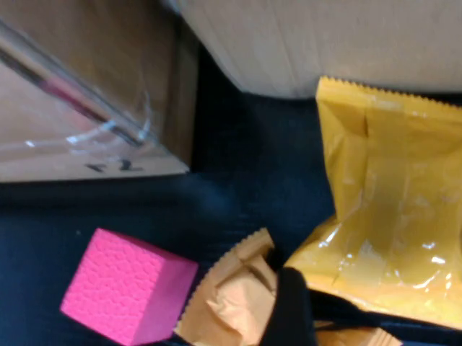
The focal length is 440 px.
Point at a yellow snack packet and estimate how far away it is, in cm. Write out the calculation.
Pixel: (382, 216)
Edges: (371, 310), (409, 95)
Size in pixels = sqrt((409 - 371)^2 + (310 - 95)^2) = 218 px
True size: about 9.4 cm
Depth = focal length * true size / size in pixels = 440 * 9.4 / 218 = 19.0 cm
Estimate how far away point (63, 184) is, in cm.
26.4
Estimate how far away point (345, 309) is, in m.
0.206
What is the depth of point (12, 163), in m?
0.221
